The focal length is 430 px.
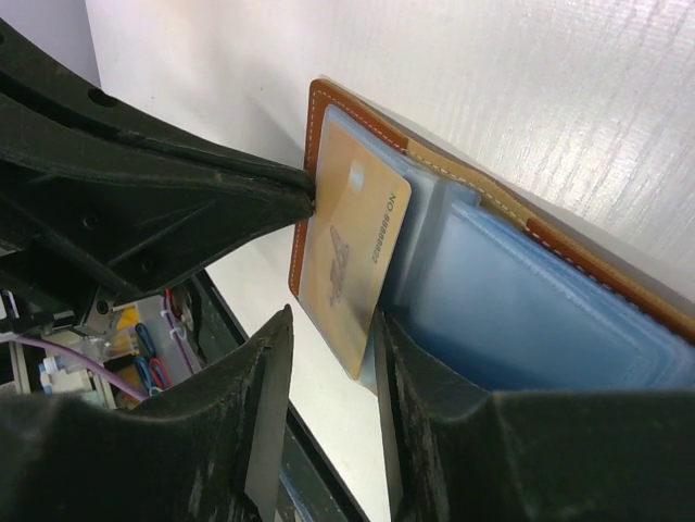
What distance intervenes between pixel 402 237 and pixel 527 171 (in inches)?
1.56

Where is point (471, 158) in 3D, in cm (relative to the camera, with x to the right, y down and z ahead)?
(3.2, -2.8, 11.2)

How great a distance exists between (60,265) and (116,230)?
0.03m

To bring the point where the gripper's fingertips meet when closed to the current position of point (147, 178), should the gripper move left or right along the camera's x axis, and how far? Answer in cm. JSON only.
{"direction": "left", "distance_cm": 6.1}

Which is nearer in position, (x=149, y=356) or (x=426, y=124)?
(x=426, y=124)

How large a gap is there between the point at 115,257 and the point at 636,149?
0.548ft

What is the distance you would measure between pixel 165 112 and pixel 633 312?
34.8 cm

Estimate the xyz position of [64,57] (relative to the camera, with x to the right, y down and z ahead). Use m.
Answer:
(-0.372, -0.268, 0.548)

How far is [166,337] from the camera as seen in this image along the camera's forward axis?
2.026ft

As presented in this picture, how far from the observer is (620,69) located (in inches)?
3.13

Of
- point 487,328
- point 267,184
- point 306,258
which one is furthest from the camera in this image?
point 306,258

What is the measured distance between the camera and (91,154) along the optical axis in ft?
0.43

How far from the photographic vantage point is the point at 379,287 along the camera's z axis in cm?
13.8

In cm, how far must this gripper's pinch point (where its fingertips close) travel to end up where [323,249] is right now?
3.3

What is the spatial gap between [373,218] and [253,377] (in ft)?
0.21

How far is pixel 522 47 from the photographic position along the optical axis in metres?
0.09

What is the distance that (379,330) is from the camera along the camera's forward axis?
4.74 inches

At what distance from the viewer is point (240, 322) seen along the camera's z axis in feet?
1.04

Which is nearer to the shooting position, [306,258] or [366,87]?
[366,87]

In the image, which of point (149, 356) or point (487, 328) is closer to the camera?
point (487, 328)

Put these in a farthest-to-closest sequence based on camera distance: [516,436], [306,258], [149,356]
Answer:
[149,356] > [306,258] > [516,436]

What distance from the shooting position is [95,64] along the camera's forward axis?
0.57m

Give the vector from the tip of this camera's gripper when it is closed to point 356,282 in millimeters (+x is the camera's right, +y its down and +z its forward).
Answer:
(8, -13, 2)

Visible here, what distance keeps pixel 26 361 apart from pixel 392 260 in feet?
9.05

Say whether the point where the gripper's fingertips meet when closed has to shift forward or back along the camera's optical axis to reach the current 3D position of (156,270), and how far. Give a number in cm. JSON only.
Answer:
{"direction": "forward", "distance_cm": 2.9}

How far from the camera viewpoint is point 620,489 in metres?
0.03

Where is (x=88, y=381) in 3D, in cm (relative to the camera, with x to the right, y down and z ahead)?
(-139.0, 62.4, 223.8)
